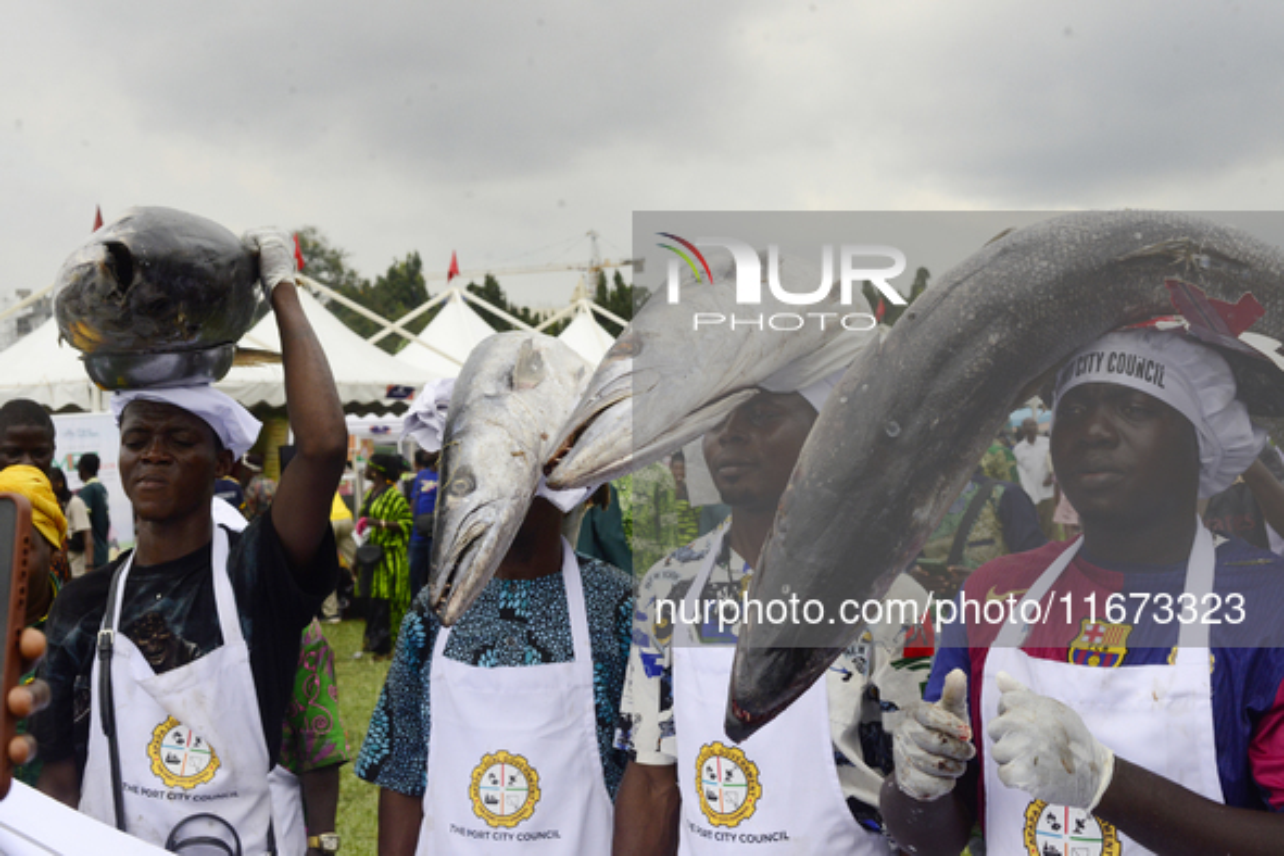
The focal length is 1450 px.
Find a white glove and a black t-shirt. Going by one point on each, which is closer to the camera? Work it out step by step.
White glove: pixel (1048, 748), depth ≈ 171.7 cm
Black t-shirt: pixel (183, 628), depth ≈ 256.4 cm
Depths: 171.7 < 256.4
Closer to the camera: white glove
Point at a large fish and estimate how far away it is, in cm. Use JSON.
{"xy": [700, 370], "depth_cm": 189.9}
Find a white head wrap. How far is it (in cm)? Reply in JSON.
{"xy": [1176, 389], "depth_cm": 171.3}
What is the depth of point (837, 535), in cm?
165.3
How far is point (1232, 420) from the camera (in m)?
1.703
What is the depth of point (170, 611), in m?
2.577
